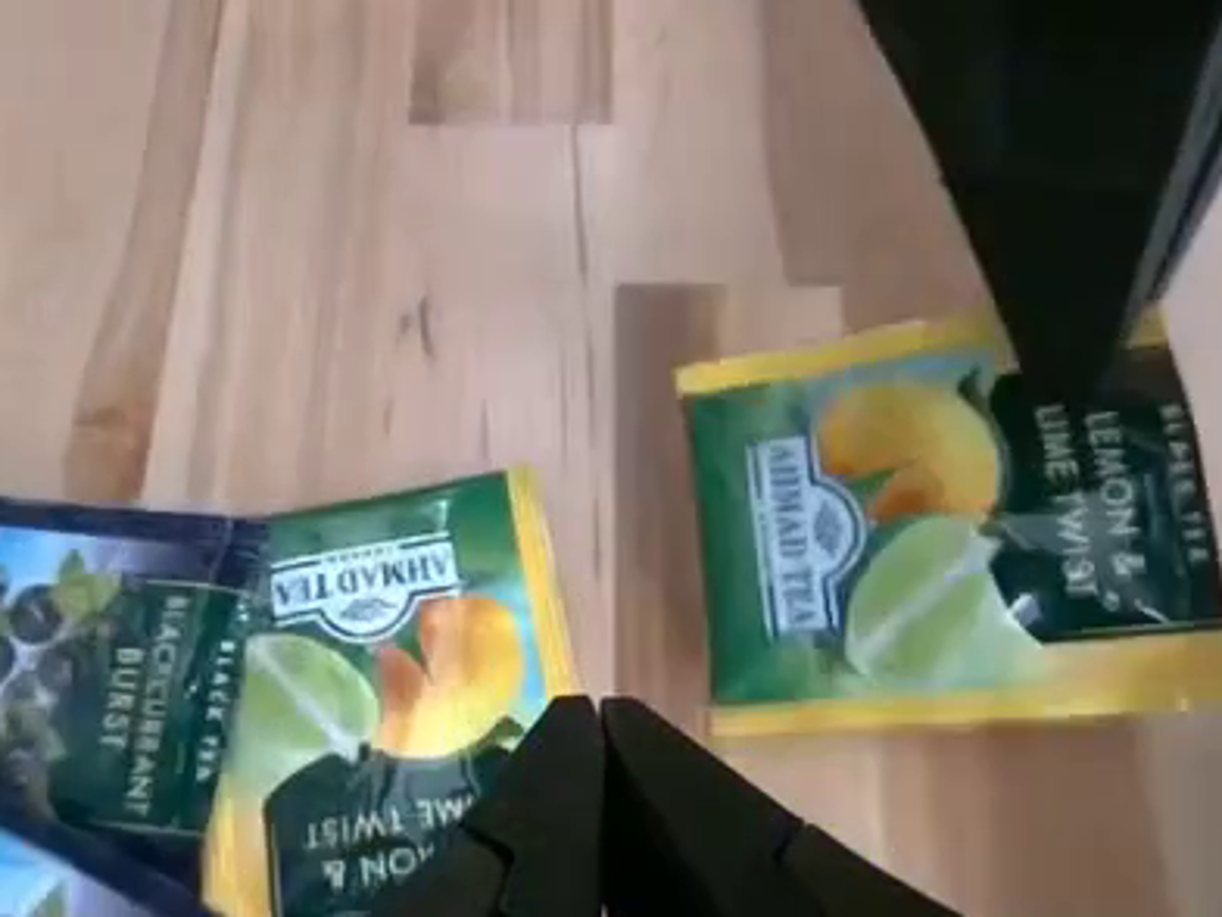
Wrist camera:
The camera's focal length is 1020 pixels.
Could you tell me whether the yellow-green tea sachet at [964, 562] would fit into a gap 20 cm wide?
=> Yes
